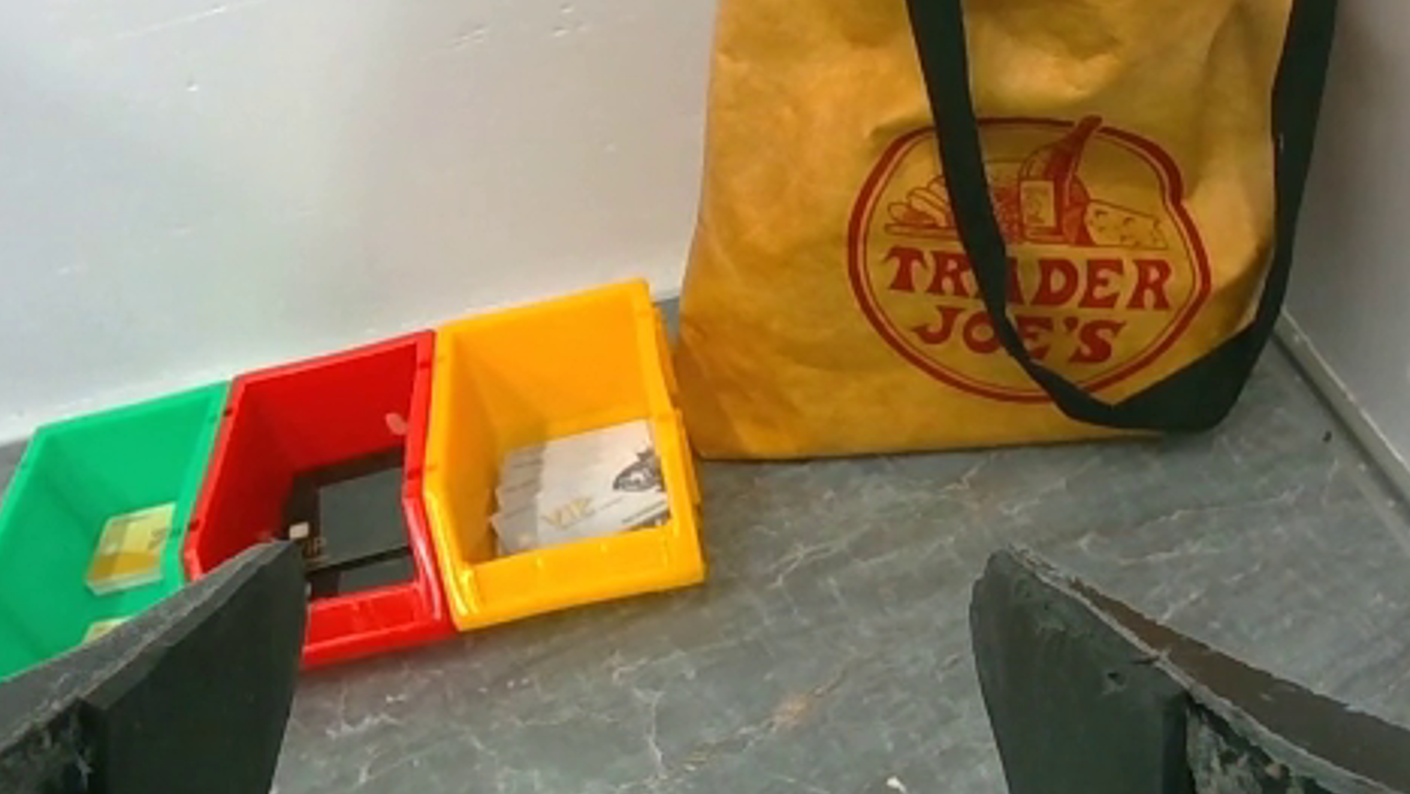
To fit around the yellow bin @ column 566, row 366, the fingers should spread 12 cm.
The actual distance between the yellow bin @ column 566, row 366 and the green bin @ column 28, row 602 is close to 31 cm.
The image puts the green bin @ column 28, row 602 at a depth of 61 cm.
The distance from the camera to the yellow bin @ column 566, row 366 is 66 cm.
